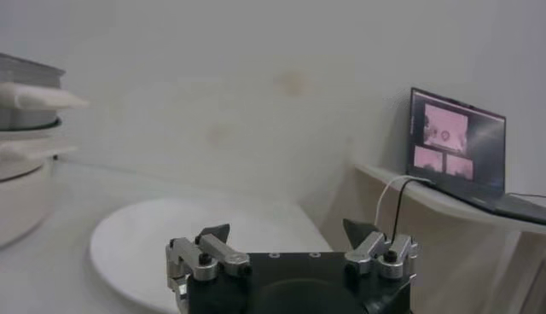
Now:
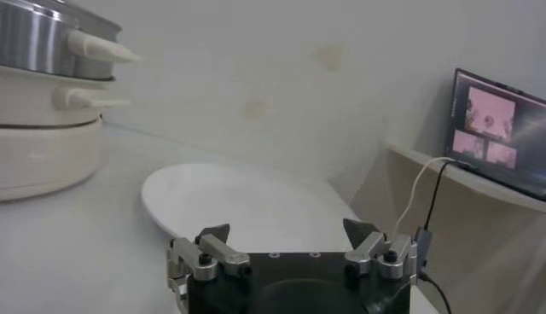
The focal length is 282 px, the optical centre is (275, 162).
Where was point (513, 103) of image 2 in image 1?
[465, 117]
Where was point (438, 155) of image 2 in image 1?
[401, 172]
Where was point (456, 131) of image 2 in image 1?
[416, 147]
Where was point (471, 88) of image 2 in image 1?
[426, 105]
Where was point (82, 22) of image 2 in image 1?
[17, 73]
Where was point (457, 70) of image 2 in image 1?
[412, 89]
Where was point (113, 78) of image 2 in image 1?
[59, 122]
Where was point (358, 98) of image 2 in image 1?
[321, 120]
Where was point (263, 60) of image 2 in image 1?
[224, 88]
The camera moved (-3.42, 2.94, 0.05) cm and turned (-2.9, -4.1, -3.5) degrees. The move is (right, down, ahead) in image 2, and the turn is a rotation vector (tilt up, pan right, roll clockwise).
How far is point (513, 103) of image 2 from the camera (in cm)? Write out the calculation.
Match in image 1: (465, 117)
Lens distortion: small
Corrected for the turn = (465, 117) rotated by (2.9, 4.1, 3.5) degrees = (501, 113)
Disparity in x = 501 − 513 = -12 px
Pixels from centre = 501 − 275 = 226 px
Depth = (focal length × move right − pixels from centre × move ahead) ÷ disparity = (282 × (-3.42) − 226 × 0.05) ÷ (-12) = (-964.44 − 11.3) ÷ (-12) = -975.74 ÷ (-12) = 81.3 cm
